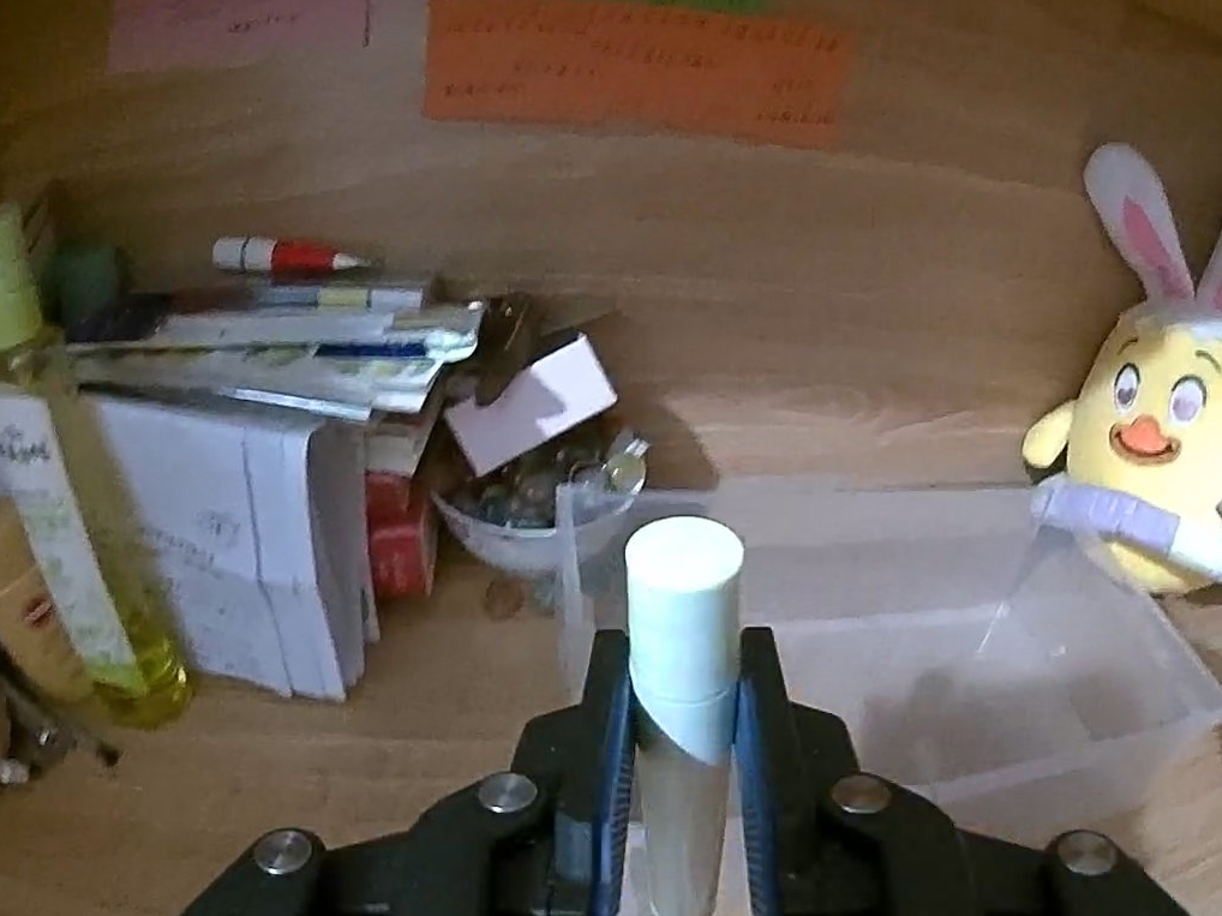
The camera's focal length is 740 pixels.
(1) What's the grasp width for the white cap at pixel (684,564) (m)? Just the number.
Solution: 0.015
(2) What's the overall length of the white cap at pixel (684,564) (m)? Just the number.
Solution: 0.026
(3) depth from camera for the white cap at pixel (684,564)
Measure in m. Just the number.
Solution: 0.097
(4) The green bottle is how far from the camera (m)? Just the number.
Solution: 0.182
